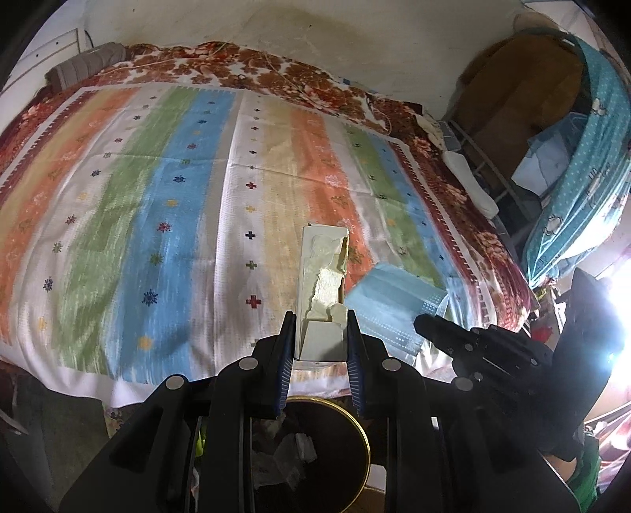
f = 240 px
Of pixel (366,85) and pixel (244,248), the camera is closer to pixel (244,248).
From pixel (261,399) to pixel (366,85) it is 137.9 centimetres.
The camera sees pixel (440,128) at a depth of 110.9 centimetres.
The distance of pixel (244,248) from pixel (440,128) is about 132.2 centimetres.
